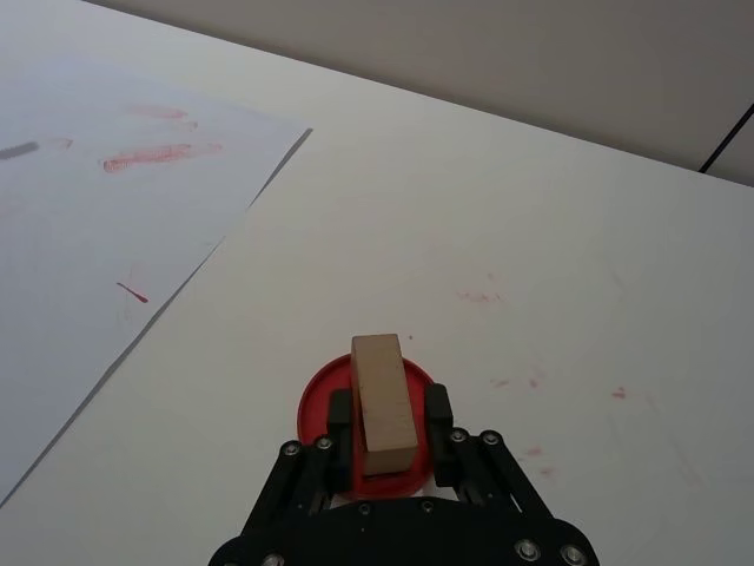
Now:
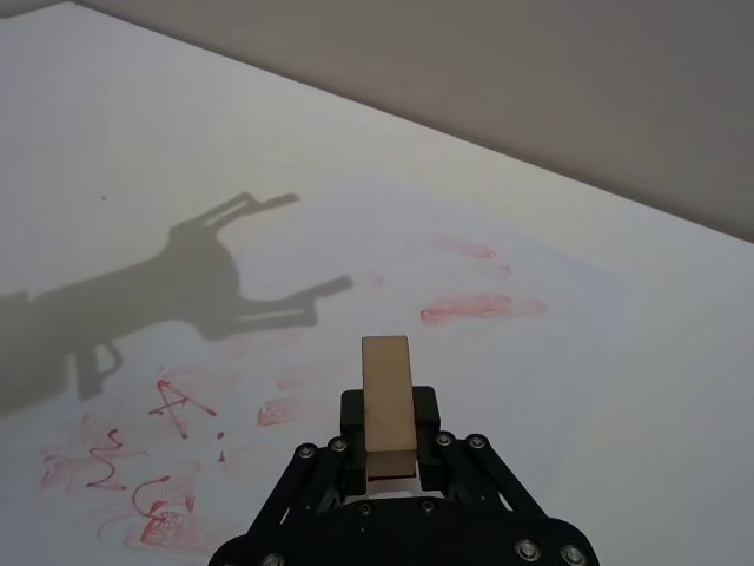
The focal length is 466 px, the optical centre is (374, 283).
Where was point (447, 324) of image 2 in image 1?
[127, 169]
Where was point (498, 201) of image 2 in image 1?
[198, 73]
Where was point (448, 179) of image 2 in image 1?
[151, 58]
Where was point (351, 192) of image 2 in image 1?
[48, 74]
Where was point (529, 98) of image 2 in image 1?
out of view
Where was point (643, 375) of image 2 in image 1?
[296, 188]
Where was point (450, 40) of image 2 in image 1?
out of view
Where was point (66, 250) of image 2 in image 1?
out of view
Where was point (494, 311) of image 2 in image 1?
[174, 156]
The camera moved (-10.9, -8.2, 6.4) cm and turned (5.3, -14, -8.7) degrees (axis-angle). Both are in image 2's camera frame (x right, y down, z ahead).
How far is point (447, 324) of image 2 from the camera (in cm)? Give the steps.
In image 1: (127, 169)
Lens distortion: small
Without the rotation = (127, 169) rotated by (-5.3, 14, 8.7) degrees = (276, 197)
Parallax in x = 276 - 447 = -171 px
Pixels from centre = 276 - 374 = -98 px
Depth = (focal length * move right - pixels from centre * move ahead) / parallax = (466 * (-10.9) - (-98) * 6.4) / (-171) = (-5079.4 - (-627.2)) / (-171) = -4452.2 / (-171) = 26.0 cm
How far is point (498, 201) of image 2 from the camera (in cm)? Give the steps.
In image 1: (198, 73)
Lens distortion: small
Without the rotation = (198, 73) rotated by (-5.3, 14, 8.7) degrees = (350, 118)
Parallax in x = 350 - 498 = -148 px
Pixels from centre = 350 - 374 = -24 px
Depth = (focal length * move right - pixels from centre * move ahead) / parallax = (466 * (-10.9) - (-24) * 6.4) / (-148) = (-5079.4 - (-153.6)) / (-148) = -4925.8 / (-148) = 33.3 cm
